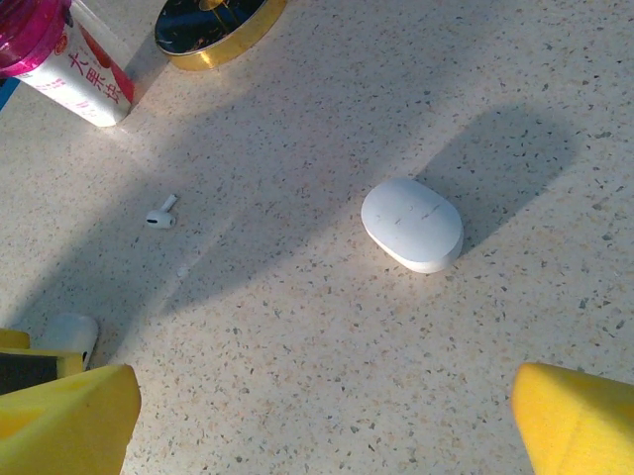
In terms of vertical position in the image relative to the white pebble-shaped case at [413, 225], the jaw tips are further down.
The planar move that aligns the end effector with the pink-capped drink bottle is 0.220 meters left and 0.062 meters up.
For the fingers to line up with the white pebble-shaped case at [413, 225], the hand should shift 0.048 meters right.
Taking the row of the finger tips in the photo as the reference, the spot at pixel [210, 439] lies below it.
